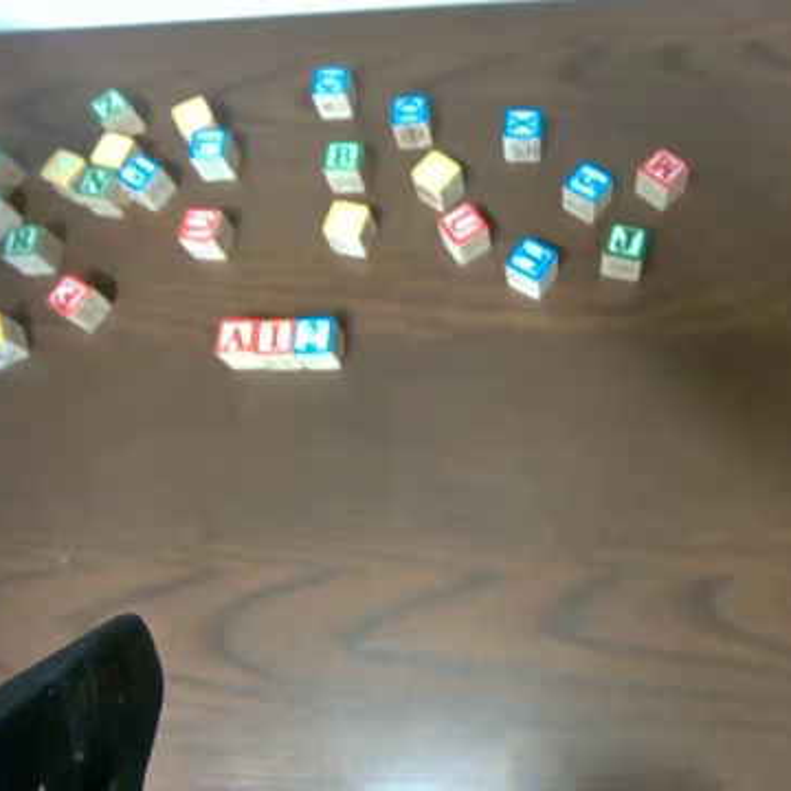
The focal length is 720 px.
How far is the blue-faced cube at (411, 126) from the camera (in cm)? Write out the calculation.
Actual size ≈ 4.3 cm
Edge pixels: (409, 95), (413, 148)
Size in the image = √((413 − 409)² + (148 − 95)²) = 53 px
Distance = focal length × actual size ÷ size in the image = 720 × 4.3 ÷ 53 = 58.4 cm
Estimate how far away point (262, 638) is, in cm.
48.8
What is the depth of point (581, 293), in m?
0.561
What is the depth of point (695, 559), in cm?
48.4
